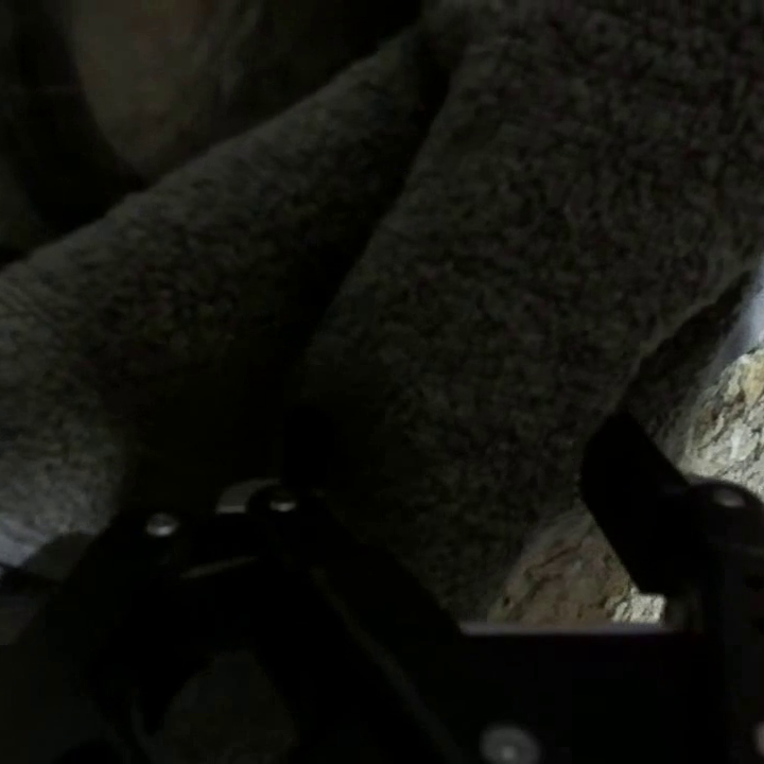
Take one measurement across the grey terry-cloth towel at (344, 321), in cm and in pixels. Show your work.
True size ≈ 10.1 cm
Edges: (231, 140), (503, 577)
Apparent size = √((503 − 231)² + (577 − 140)²) = 515 px
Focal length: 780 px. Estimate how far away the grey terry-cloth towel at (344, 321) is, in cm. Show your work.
Distance from the camera = focal length × true size / apparent size = 780 × 10.1 / 515 = 15.3 cm
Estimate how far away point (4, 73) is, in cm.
15.1
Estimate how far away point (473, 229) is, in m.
0.137
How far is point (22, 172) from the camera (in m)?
0.158
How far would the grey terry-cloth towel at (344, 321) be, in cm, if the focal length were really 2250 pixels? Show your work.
Distance from the camera = focal length × true size / apparent size = 2250 × 10.1 / 515 = 44.1 cm
